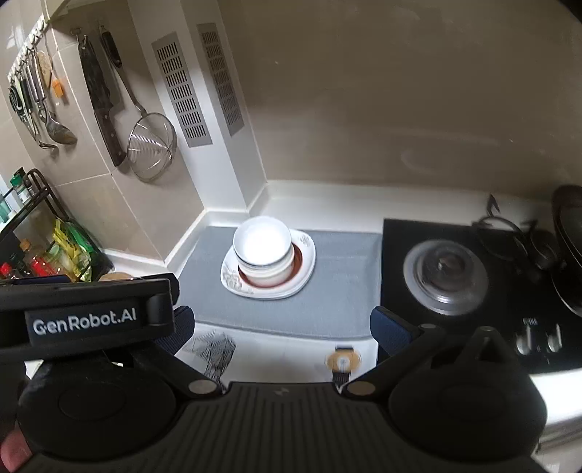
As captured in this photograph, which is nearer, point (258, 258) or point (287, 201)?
point (258, 258)

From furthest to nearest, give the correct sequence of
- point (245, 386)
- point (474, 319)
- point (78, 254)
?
point (78, 254)
point (474, 319)
point (245, 386)

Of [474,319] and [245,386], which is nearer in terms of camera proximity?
[245,386]

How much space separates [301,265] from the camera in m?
0.61

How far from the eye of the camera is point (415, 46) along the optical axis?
427mm

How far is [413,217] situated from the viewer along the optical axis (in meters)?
0.69

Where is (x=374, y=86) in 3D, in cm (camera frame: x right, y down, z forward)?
(20.0, -37.8, 53.3)

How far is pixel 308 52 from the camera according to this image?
0.52 meters

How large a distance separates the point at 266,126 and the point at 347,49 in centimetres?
31.1

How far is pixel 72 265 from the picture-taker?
631 millimetres

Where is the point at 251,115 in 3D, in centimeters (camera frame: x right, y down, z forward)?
(-10.4, -36.3, 68.2)

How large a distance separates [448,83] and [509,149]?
0.810ft

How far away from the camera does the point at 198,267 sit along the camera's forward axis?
2.247 ft

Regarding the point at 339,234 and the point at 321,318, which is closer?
the point at 321,318

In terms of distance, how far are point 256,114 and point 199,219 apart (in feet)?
1.13

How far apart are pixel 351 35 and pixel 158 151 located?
0.51 m

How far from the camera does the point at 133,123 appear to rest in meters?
0.47

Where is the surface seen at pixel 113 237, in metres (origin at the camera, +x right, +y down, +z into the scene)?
(-0.505, -0.030, 0.659)

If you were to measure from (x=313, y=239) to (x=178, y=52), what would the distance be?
0.56 m

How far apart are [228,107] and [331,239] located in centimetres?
42.1

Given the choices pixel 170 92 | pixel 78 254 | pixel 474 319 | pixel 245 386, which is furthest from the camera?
pixel 78 254

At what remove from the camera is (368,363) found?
444mm

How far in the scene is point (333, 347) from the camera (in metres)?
0.48
